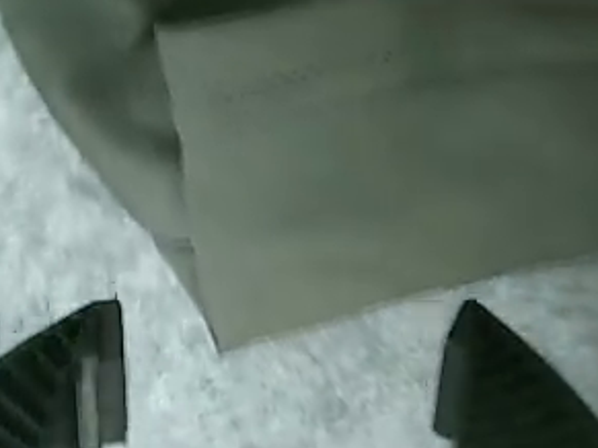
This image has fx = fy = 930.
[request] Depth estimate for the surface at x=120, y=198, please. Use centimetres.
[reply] 15.9 cm.
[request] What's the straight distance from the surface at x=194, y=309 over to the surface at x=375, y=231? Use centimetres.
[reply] 3.7 cm.
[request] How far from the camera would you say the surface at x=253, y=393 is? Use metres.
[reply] 0.188 m.
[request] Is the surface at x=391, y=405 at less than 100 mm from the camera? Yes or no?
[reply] No.
